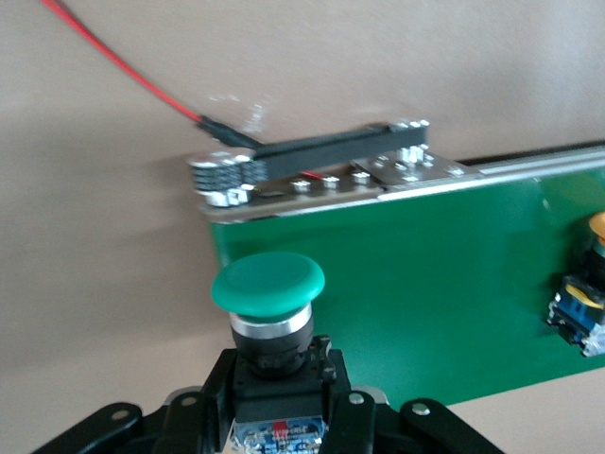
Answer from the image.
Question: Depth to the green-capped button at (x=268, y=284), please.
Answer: 124 mm

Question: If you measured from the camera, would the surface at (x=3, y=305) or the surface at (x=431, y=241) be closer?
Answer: the surface at (x=431, y=241)

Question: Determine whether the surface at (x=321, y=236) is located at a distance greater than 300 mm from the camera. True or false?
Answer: false

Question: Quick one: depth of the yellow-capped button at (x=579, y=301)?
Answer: 208 mm

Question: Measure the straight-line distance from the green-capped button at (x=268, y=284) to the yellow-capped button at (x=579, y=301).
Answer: 190 mm

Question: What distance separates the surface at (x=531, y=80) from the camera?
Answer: 235 mm

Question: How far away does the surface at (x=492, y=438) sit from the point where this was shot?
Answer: 383 mm

